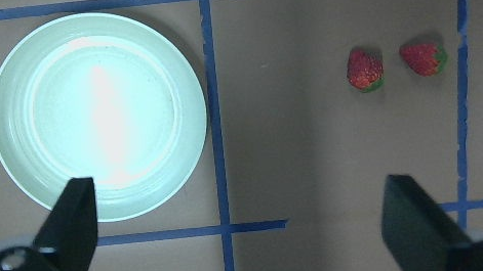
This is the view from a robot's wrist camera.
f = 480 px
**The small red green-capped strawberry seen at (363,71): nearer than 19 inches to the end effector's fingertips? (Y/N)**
Y

